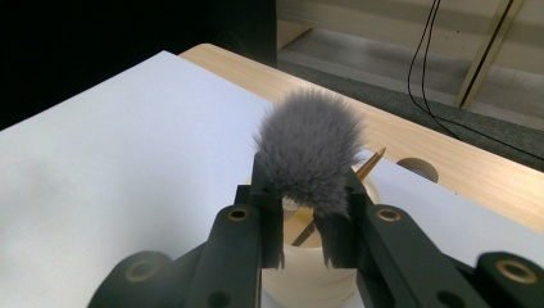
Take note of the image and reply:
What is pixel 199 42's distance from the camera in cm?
103.3

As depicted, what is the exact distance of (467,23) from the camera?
111.3 centimetres

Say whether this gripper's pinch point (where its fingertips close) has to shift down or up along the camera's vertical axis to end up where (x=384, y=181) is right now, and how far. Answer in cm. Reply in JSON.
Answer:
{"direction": "down", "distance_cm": 2.5}

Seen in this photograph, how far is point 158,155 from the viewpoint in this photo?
0.380 m

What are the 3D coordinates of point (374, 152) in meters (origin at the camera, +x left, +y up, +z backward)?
(-0.136, 0.001, -0.370)

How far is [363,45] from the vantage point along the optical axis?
1.832 m

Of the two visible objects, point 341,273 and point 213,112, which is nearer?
point 341,273

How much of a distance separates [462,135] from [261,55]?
100.9 cm

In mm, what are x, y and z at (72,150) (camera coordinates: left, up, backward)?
(294, 3, -408)

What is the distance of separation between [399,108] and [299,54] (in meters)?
0.778

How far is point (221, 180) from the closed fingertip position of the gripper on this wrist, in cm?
23.7

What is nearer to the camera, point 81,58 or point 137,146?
point 137,146

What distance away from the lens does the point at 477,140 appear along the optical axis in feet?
4.019

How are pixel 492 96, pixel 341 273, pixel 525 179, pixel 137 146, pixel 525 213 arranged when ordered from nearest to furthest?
pixel 341 273, pixel 525 213, pixel 525 179, pixel 137 146, pixel 492 96

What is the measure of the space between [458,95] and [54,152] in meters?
1.562

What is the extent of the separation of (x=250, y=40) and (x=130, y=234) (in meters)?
1.132

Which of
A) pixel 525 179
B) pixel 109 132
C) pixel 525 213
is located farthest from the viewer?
pixel 109 132

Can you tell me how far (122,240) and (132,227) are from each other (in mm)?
16

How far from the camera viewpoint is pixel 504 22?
1039 mm

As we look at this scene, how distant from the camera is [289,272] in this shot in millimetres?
174

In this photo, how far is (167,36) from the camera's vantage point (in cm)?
91.7

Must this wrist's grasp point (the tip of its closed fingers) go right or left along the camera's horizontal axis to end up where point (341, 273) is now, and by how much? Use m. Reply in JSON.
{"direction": "right", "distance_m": 0.036}

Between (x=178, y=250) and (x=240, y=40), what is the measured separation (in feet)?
3.593

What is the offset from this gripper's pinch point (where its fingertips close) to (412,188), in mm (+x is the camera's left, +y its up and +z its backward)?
(-143, -31, -186)

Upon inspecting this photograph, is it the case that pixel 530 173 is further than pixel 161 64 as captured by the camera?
No

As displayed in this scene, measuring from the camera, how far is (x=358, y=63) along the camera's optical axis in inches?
66.79

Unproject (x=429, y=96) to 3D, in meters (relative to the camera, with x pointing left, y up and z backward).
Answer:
(-0.815, 0.291, -1.434)
